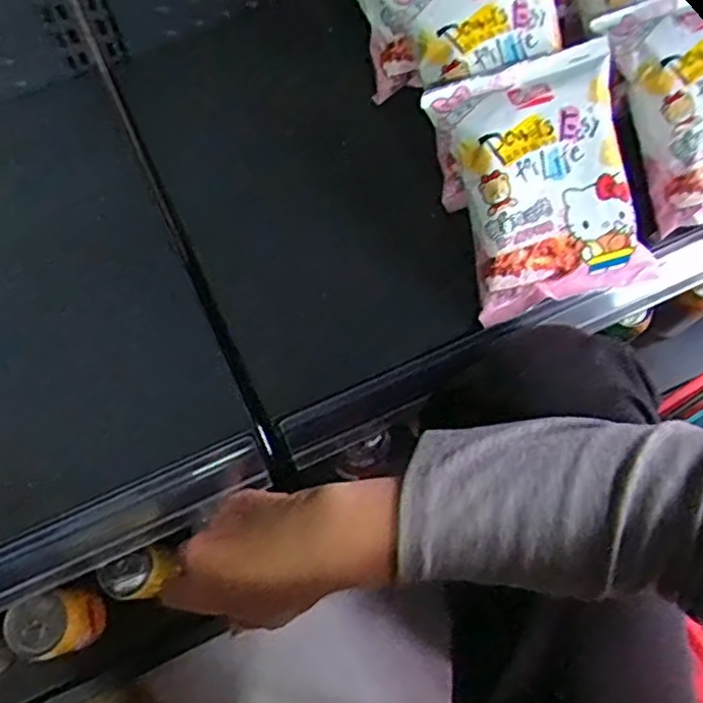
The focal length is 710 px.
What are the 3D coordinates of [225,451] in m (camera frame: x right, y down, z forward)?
(-0.090, 0.072, 0.512)

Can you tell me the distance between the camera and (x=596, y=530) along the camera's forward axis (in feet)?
1.206

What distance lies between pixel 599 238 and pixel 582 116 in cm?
8.4

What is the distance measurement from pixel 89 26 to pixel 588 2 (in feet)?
1.250

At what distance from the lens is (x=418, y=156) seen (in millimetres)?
579

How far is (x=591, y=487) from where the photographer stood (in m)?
0.375

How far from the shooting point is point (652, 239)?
0.551 meters

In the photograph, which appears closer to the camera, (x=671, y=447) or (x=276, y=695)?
(x=671, y=447)

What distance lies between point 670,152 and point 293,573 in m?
0.383

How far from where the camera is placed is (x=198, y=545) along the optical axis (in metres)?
0.432

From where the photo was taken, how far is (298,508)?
0.403m

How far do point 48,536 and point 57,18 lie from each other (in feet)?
1.274

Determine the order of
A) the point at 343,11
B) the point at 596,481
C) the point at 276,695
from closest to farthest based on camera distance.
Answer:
the point at 596,481
the point at 343,11
the point at 276,695

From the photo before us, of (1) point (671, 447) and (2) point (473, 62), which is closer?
(1) point (671, 447)

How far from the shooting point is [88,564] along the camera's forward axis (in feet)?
1.799

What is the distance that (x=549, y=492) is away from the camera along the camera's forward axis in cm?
37.7

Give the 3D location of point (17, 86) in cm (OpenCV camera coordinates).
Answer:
(-26.6, -21.2, 56.9)

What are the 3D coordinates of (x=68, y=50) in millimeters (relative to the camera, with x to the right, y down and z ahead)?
(-222, -236, 560)

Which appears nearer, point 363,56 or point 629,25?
point 629,25

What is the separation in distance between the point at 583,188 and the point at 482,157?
8.0cm

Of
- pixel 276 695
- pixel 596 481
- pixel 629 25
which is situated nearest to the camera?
pixel 596 481

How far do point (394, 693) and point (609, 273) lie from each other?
549 millimetres

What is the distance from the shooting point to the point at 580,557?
1.228ft
